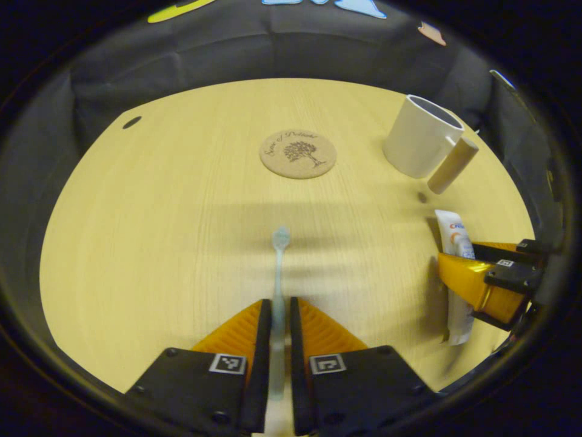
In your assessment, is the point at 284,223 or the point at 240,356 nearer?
the point at 240,356

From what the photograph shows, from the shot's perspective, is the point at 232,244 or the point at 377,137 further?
the point at 377,137

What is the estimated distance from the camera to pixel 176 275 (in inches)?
5.98

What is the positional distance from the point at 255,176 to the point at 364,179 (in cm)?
12.5

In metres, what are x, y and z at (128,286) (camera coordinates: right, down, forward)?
(-0.172, 0.081, 0.140)

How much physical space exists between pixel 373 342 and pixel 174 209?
0.253m

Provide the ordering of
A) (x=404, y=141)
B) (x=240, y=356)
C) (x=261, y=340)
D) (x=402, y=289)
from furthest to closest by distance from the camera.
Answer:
1. (x=404, y=141)
2. (x=402, y=289)
3. (x=261, y=340)
4. (x=240, y=356)

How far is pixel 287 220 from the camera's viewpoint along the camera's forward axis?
18.4 cm

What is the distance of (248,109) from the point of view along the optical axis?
28.0cm

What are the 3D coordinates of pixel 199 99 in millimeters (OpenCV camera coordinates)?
(-198, -306, 320)

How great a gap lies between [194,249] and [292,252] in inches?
3.67

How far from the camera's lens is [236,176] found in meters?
0.206

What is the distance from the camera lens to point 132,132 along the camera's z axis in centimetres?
27.4

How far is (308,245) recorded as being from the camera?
0.565 ft

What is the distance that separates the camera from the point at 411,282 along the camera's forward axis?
156 millimetres

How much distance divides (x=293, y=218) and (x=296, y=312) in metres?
0.098

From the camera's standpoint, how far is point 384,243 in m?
0.175

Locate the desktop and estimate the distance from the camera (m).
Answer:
[165,243], 0.166 m
